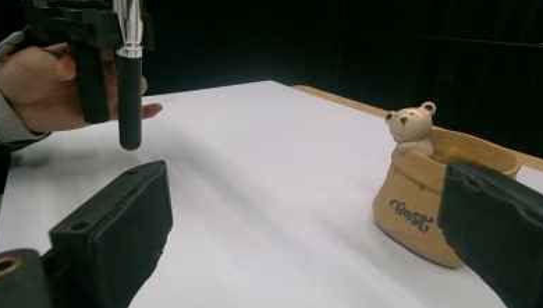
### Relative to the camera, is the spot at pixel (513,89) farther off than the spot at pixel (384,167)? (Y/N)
Y

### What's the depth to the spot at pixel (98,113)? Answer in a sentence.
It's about 29.8 cm away.

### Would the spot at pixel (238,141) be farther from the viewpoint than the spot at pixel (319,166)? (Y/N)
Y

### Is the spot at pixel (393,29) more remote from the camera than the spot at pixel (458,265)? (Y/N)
Y

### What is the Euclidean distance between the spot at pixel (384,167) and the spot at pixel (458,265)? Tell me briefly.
~15.4 cm

